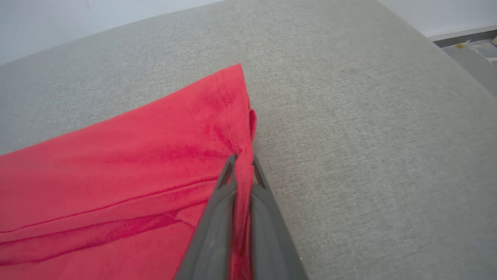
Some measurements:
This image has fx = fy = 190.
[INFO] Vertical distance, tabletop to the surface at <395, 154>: 0 centimetres
